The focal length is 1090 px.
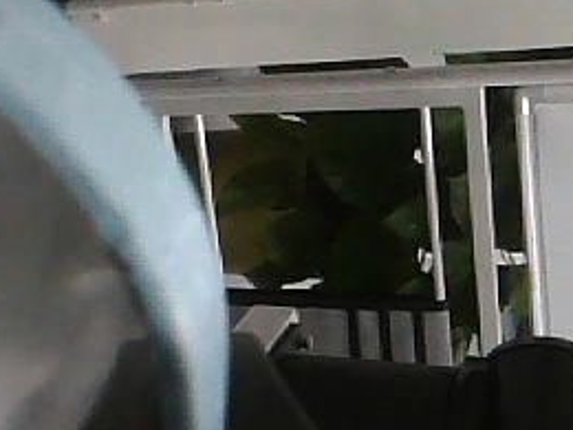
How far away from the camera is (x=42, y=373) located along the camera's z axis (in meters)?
1.706

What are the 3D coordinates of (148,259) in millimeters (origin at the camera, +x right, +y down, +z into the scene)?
(-11, 4, 89)

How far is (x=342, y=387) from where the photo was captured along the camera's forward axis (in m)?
0.517

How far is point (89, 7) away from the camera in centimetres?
148.9

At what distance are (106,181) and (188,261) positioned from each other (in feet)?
0.034

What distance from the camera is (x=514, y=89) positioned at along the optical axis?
112.8cm

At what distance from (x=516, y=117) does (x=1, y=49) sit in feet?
3.682

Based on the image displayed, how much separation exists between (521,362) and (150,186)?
44.9cm

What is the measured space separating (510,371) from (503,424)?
32 mm

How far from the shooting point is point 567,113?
3.835 feet

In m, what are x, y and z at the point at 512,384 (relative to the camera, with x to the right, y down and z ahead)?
(0.099, 0.075, 0.505)

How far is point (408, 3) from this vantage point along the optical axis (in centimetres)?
134.6

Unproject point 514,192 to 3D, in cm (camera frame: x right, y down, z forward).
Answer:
(24.6, -2.5, 121.4)

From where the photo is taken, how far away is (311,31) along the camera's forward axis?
1394 millimetres

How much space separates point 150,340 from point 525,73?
1021mm

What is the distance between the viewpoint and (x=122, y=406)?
99mm

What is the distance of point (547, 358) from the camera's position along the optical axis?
51.7 cm
